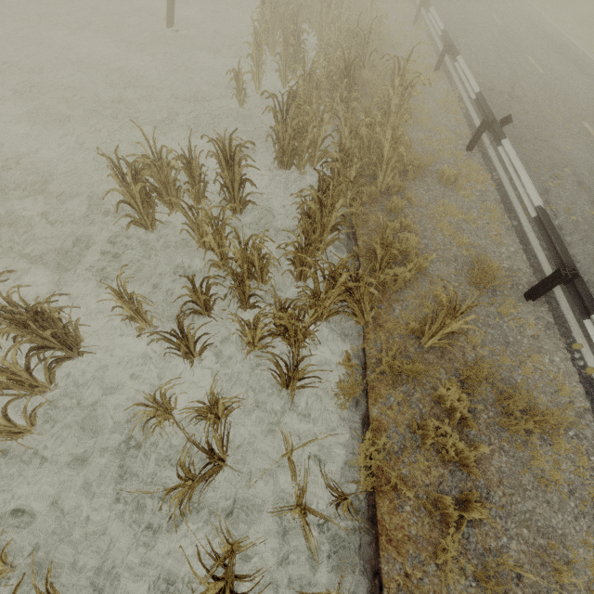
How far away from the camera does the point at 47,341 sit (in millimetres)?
4156

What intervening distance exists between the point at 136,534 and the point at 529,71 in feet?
58.1

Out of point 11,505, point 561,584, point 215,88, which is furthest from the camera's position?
point 215,88

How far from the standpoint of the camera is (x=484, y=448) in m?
4.05

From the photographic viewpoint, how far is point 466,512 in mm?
3740

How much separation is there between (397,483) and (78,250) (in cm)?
703

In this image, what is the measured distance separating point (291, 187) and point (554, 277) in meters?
5.72

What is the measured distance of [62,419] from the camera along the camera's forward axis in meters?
4.46

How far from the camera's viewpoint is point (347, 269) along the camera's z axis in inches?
166

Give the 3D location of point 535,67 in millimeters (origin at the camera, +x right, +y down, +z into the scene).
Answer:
(9349, -9021, 11664)

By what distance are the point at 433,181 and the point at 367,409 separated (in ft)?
19.9

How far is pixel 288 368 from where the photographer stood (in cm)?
387

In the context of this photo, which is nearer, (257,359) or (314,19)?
(257,359)

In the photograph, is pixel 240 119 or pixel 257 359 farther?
pixel 240 119

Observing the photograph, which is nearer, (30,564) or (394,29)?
(30,564)

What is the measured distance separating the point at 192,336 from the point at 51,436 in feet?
8.42

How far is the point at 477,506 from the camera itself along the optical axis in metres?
3.69

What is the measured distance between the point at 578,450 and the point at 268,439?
15.1 feet

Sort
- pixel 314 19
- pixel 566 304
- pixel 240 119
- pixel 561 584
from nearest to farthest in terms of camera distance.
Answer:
pixel 561 584
pixel 566 304
pixel 240 119
pixel 314 19

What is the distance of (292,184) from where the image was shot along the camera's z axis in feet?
24.8

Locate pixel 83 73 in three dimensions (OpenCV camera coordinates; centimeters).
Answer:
(-687, -720, 959)

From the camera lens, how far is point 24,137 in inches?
303

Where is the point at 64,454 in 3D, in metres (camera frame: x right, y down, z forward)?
(-3.31, 2.24, 4.23)
